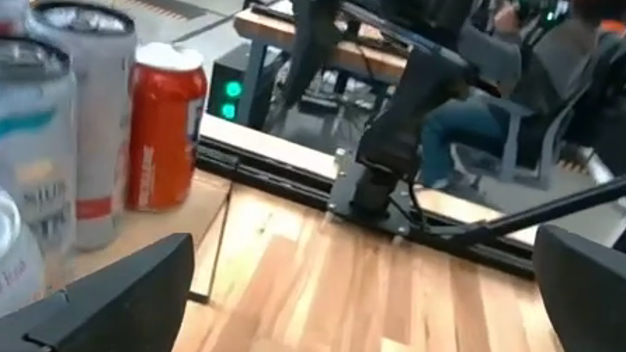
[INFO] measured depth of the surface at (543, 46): 171.2 cm
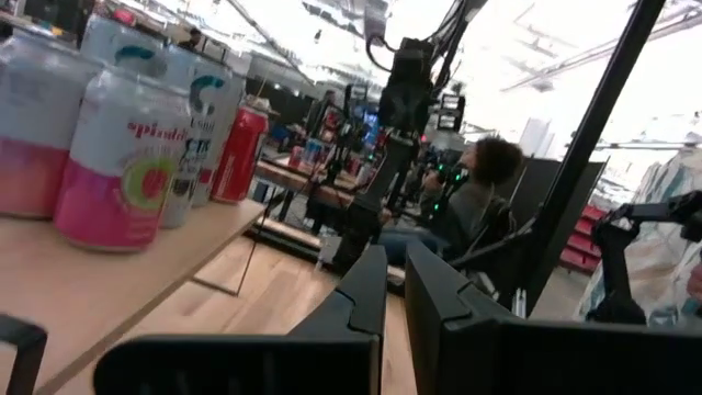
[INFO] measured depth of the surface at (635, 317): 74.8 cm
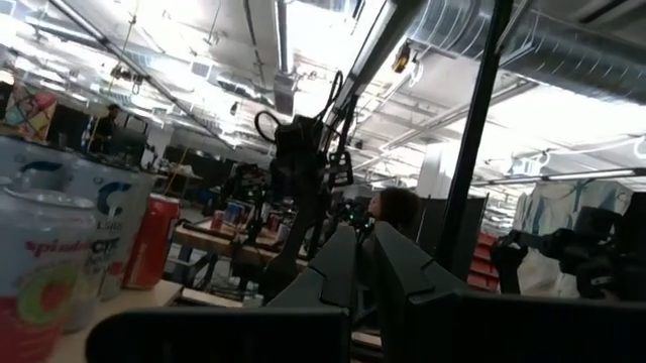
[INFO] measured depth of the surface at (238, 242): 178.0 cm
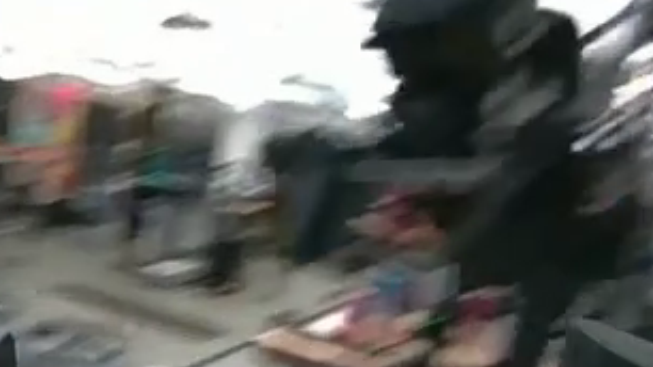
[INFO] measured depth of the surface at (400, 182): 34.9 cm
